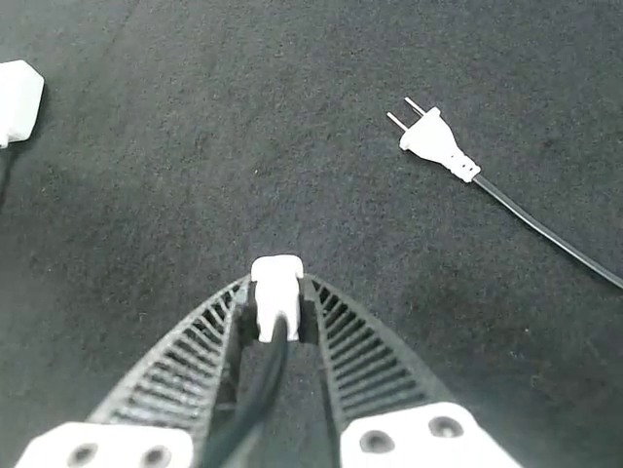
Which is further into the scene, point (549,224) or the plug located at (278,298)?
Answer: point (549,224)
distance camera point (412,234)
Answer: about 20.8 centimeters
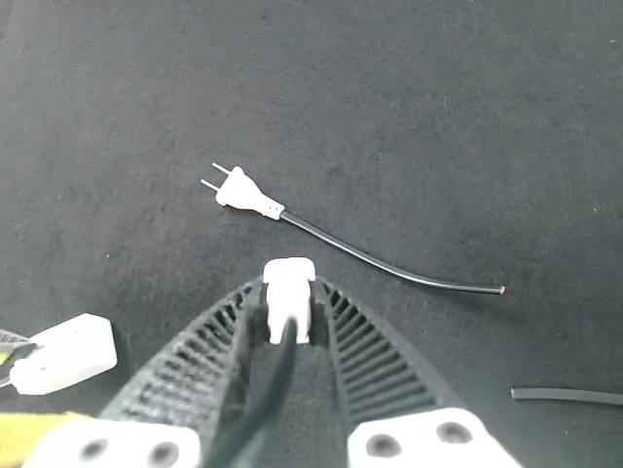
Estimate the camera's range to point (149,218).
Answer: about 27.6 centimeters
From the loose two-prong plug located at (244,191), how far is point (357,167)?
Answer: about 6.9 centimeters
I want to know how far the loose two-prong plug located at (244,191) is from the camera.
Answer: about 26.4 centimeters
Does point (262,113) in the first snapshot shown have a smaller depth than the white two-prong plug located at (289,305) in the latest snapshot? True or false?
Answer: false
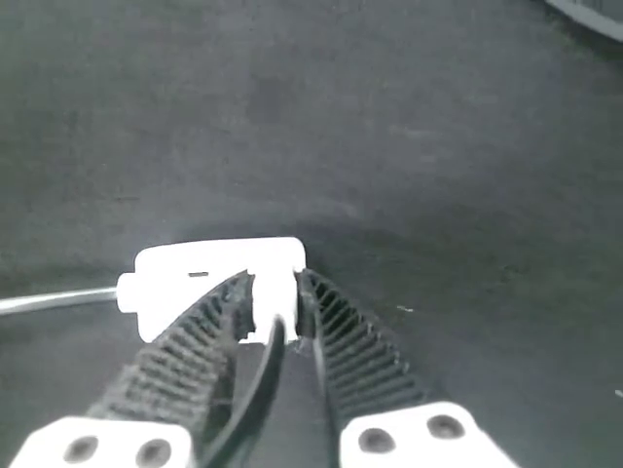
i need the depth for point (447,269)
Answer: about 13.2 centimeters
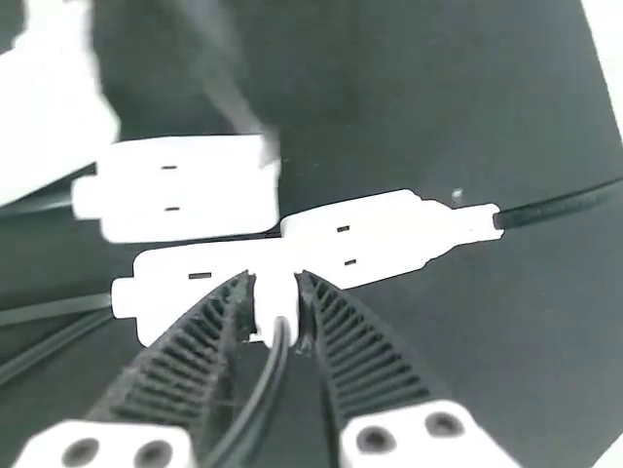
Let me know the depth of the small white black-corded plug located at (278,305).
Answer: about 12.2 centimeters
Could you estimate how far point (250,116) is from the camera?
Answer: about 18.5 centimeters
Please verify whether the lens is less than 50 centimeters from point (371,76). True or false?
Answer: true
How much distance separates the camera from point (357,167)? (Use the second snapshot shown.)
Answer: about 26.3 centimeters
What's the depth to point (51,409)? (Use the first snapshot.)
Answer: about 21.0 centimeters
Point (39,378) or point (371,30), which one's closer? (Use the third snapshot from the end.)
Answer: point (39,378)
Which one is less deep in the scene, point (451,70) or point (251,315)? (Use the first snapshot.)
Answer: point (251,315)
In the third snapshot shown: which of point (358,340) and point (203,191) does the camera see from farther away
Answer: point (203,191)
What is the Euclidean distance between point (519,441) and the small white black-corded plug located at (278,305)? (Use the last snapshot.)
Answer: about 21.0 centimeters
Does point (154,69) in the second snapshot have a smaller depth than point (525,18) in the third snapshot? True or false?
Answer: false
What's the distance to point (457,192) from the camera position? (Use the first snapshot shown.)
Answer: about 21.1 centimeters
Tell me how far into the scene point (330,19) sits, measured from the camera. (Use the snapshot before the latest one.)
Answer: about 12.4 centimeters
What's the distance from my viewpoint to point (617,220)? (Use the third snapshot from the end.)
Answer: about 22.6 centimeters
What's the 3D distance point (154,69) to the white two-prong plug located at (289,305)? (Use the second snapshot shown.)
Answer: about 25.8 centimeters
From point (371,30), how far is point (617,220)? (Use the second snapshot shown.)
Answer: about 18.5 centimeters
